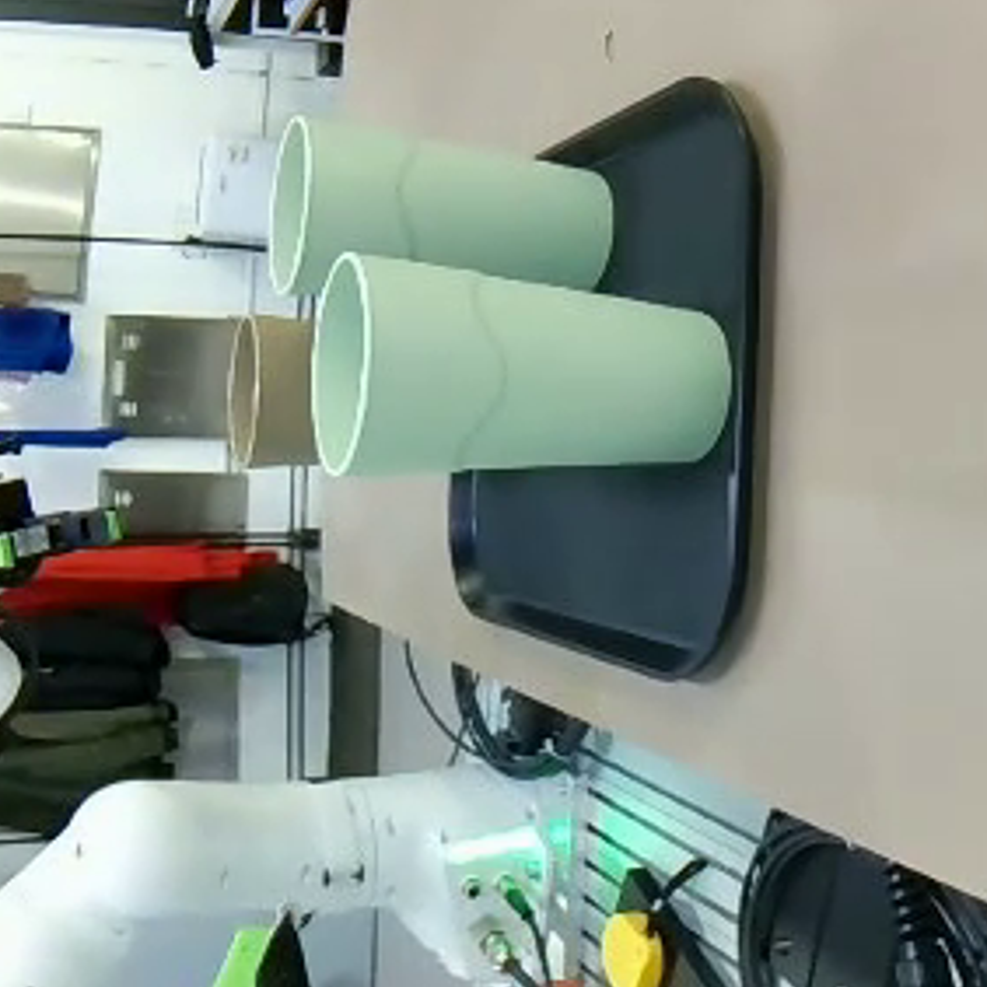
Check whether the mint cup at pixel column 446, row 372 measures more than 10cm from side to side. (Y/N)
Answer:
N
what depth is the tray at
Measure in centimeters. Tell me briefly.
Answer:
61.4cm.
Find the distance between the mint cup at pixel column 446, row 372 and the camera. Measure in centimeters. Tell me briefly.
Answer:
Depth: 45.1cm.
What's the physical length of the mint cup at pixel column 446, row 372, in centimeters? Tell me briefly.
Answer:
Around 17.2cm long.
